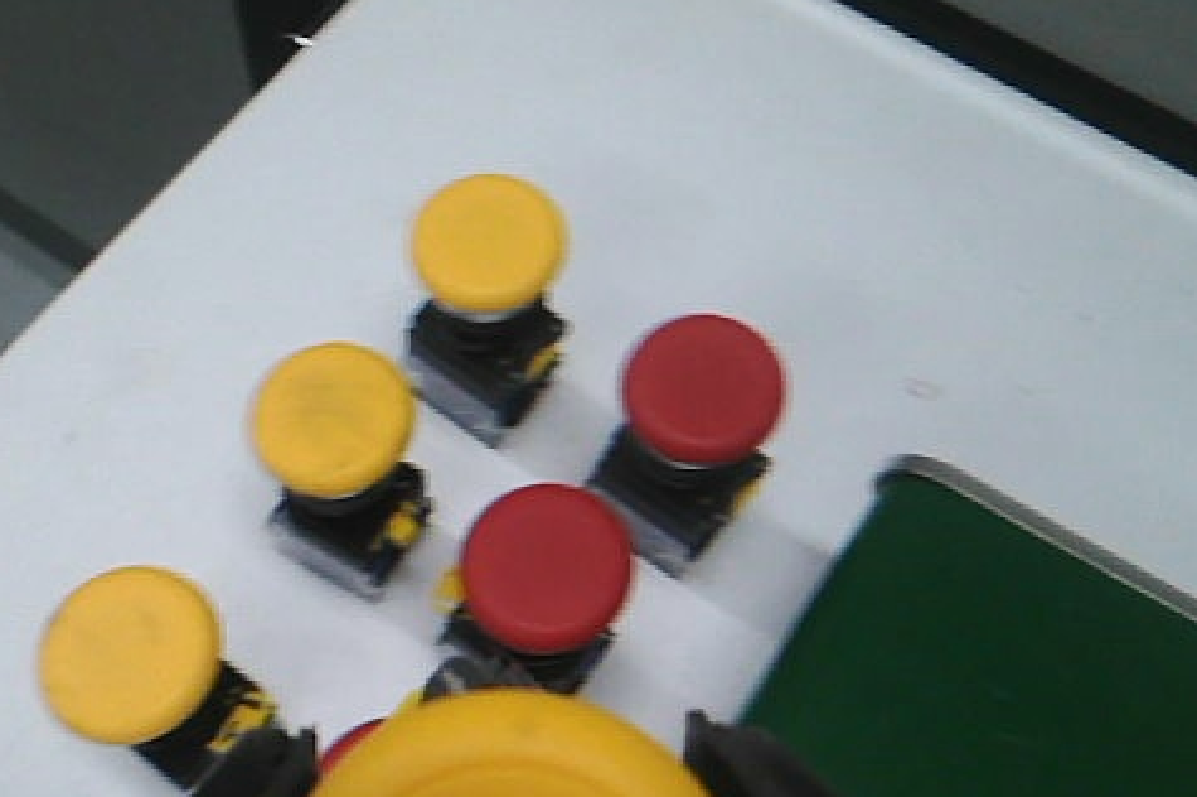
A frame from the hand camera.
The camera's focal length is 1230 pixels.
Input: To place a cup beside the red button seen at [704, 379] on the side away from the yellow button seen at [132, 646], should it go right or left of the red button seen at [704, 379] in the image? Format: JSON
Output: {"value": "right"}
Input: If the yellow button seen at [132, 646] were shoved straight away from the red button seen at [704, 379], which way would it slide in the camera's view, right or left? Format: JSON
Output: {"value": "left"}
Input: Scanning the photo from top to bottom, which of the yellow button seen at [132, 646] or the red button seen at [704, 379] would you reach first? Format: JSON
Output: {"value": "the red button"}
